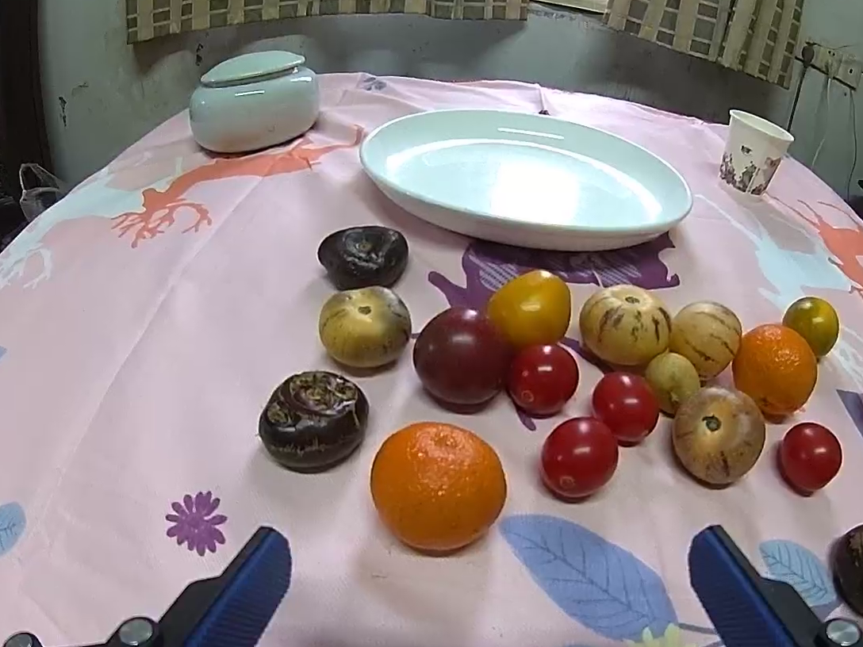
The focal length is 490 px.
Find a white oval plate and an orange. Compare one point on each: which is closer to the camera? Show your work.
White oval plate: pixel (512, 178), depth ≈ 36.7 cm
Orange: pixel (438, 482), depth ≈ 14.7 cm
Depths: 14.7 < 36.7
Closer: orange
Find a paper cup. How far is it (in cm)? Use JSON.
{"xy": [755, 153], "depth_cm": 38.7}
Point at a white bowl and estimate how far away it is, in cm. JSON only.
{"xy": [257, 99], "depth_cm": 35.4}
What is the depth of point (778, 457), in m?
0.207
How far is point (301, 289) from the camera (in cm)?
25.0
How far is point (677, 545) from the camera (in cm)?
17.2
